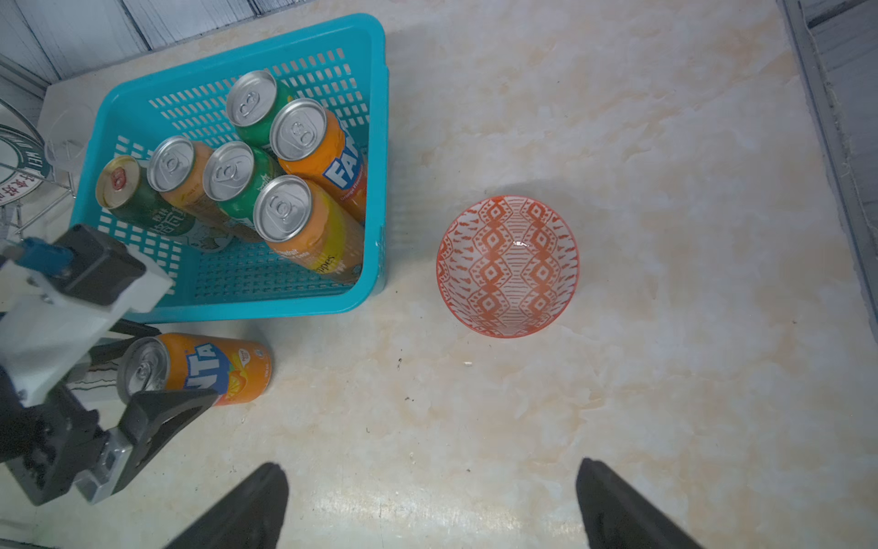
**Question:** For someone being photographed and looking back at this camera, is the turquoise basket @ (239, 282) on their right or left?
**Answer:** Right

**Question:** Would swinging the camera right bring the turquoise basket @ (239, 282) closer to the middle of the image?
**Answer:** No

